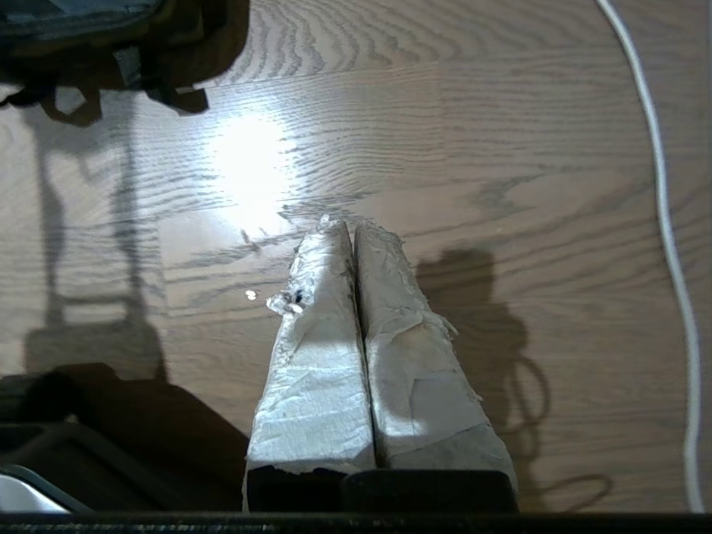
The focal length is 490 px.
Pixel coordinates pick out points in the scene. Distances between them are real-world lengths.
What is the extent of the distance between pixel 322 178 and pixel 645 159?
0.34 metres

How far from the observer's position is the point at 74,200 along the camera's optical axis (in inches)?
20.44

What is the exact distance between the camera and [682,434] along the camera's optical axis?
0.58 meters

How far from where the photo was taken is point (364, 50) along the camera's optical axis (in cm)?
51.5

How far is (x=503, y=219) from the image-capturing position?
0.54 metres

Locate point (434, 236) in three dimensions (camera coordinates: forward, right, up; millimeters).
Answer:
(538, 83, 33)

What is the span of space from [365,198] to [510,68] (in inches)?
7.84

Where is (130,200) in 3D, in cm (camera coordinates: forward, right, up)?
(52.2, -25.1, 7.4)

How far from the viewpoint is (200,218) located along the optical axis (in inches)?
20.74

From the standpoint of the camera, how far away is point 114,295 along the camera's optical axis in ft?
1.74

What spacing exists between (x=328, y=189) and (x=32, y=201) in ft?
1.10

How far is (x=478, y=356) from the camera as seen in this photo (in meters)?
0.56

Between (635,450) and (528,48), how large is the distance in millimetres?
456

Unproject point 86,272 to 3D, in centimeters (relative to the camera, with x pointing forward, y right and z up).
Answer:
(52.8, -30.6, -0.6)

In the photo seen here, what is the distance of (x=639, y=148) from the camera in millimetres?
535

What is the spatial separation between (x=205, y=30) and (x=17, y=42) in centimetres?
19.0

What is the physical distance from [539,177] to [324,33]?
10.68 inches

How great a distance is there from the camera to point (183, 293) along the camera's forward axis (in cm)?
53.4
